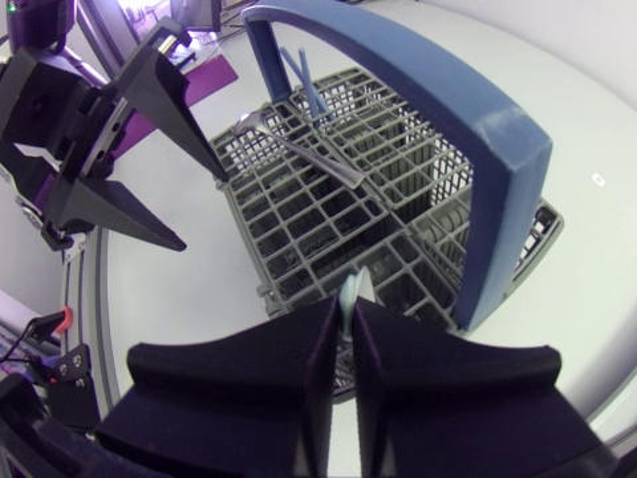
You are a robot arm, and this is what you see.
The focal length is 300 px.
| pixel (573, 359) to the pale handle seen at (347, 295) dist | 0.225 m. |
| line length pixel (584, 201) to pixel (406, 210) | 0.256 m. |
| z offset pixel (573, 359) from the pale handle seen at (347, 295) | 0.062 m. |
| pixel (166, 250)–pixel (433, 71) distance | 0.371 m. |
